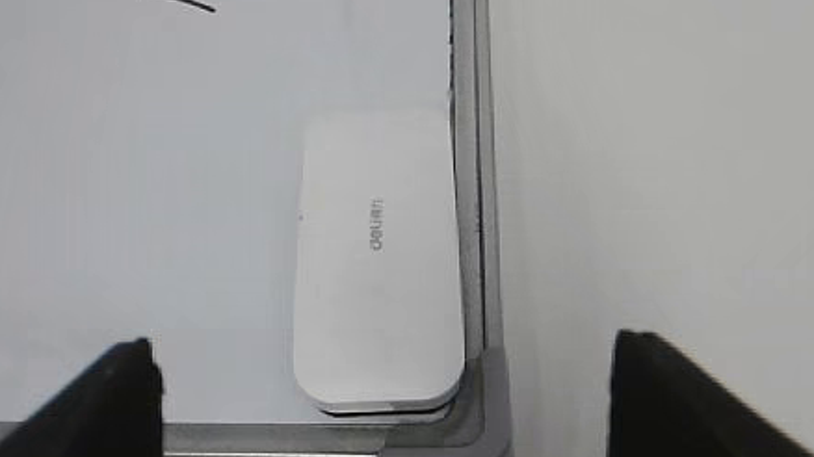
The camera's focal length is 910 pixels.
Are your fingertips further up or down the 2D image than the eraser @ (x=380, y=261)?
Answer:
down
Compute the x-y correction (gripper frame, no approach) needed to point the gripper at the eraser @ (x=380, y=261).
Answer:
right: 0.4 cm and down: 9.2 cm
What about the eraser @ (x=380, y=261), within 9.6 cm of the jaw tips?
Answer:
no
